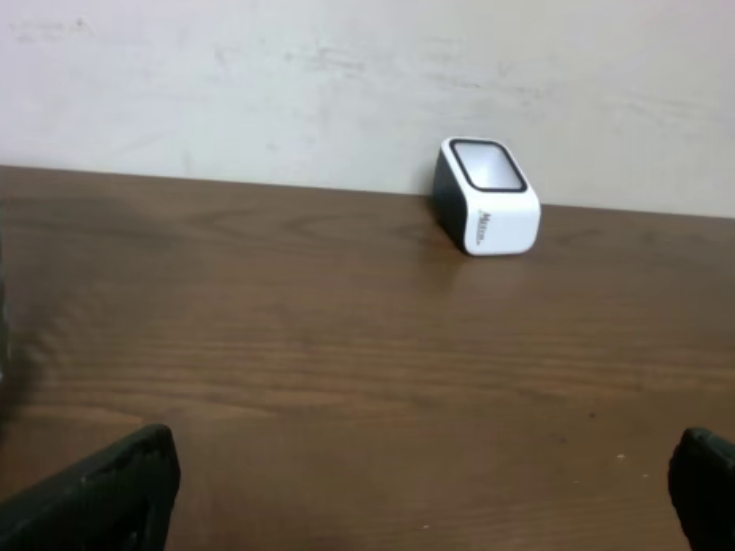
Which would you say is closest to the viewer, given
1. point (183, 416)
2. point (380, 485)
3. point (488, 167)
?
point (380, 485)

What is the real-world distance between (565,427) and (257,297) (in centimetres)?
25.2

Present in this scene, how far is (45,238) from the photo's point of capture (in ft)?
1.500

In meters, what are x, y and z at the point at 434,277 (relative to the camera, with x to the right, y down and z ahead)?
(0.064, 0.001, 0.484)

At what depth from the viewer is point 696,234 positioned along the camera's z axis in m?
0.672

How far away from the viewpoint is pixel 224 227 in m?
0.512

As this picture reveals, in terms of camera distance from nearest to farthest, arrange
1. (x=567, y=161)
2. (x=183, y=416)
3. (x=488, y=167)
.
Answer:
(x=183, y=416) < (x=488, y=167) < (x=567, y=161)

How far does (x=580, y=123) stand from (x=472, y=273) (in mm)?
279

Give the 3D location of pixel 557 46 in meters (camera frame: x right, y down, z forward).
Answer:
(0.219, -0.263, 0.569)

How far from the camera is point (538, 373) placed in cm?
38.4

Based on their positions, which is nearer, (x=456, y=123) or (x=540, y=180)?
(x=456, y=123)

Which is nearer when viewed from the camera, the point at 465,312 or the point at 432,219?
the point at 465,312

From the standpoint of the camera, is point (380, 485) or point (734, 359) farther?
point (734, 359)

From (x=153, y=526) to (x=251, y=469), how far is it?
0.203m

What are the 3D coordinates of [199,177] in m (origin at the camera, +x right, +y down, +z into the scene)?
(-0.187, -0.111, 0.599)

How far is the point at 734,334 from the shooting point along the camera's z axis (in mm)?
464

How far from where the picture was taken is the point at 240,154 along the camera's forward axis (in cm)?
59.2

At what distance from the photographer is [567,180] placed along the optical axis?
661mm

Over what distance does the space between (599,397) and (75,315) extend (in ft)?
1.244

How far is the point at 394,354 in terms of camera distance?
0.384 metres

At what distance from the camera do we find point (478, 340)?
1.345 ft

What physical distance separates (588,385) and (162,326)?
31.5cm

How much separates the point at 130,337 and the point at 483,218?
1.051 ft
